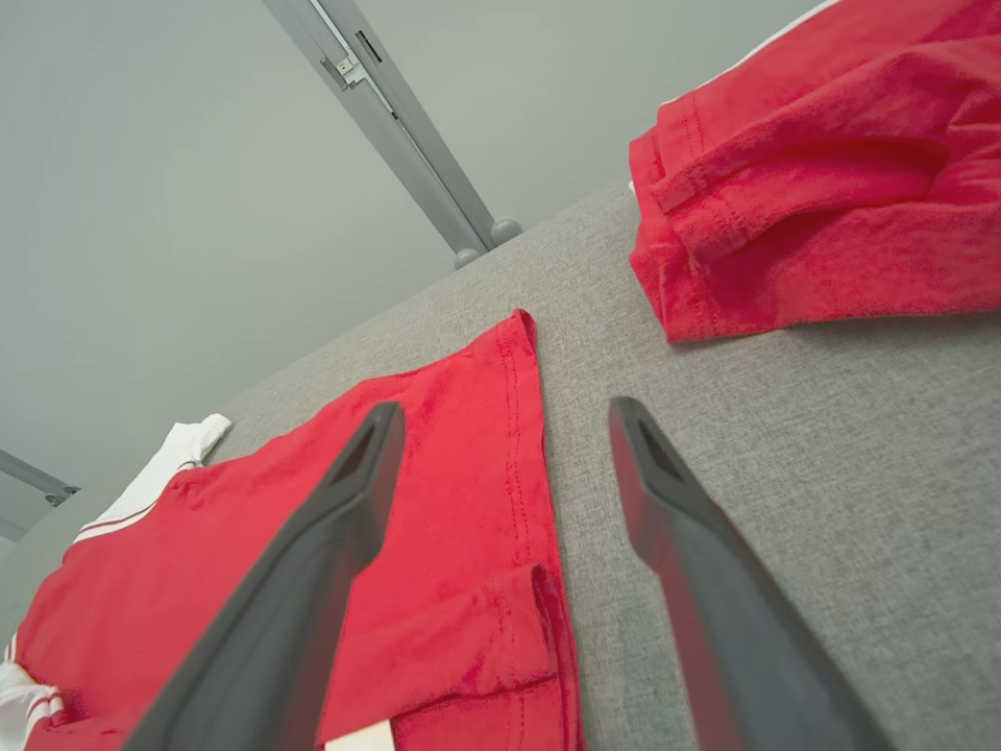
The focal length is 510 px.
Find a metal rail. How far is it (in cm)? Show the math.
Pixel: (404, 135)
Endpoints: (365, 135), (415, 99)
Size in pixels = sqrt((415 - 365)^2 + (135 - 99)^2) = 62 px
Actual size ≈ 6.9 cm
Depth = focal length * actual size / size in pixels = 510 * 6.9 / 62 = 56.8 cm
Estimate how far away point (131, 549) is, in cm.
33.8
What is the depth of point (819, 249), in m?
0.162
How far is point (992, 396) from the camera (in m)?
0.137
